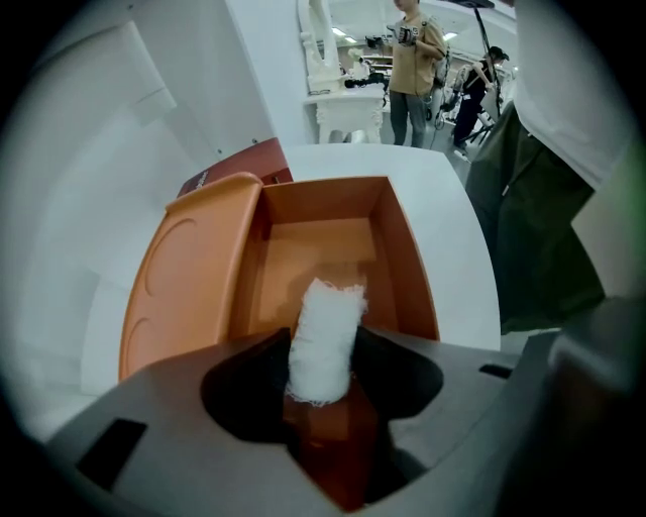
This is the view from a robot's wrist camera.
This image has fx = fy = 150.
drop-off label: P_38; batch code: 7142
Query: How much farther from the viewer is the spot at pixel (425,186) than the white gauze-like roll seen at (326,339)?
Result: 10.1 cm
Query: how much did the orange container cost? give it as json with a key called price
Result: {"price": "can't tell from the photo"}
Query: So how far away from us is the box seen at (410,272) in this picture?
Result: 9.6 cm
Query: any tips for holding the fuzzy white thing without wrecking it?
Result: grip it gently around the middle so it doesn't get squashed or frayed.
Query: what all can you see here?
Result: a white fluffy roll in a dark gripper, an open orange box with its lid beside it, a white table, some dark green fabric and a couple of people in the background.
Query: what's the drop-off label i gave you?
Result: it's P_38
